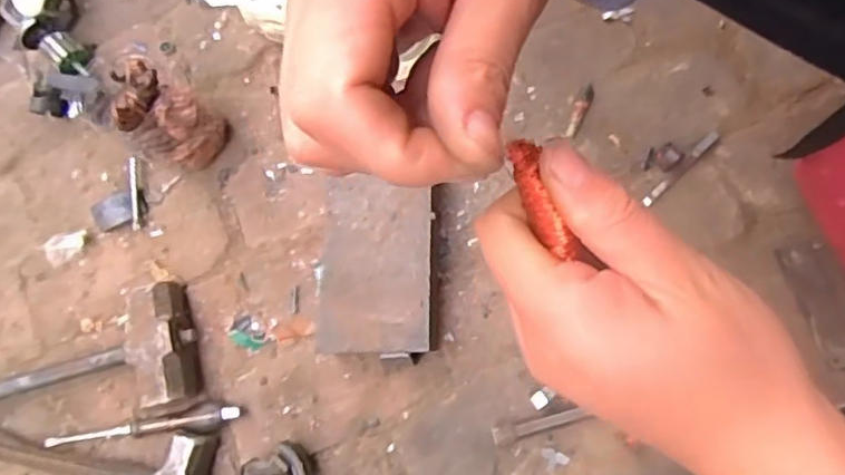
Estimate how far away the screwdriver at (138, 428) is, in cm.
70.2
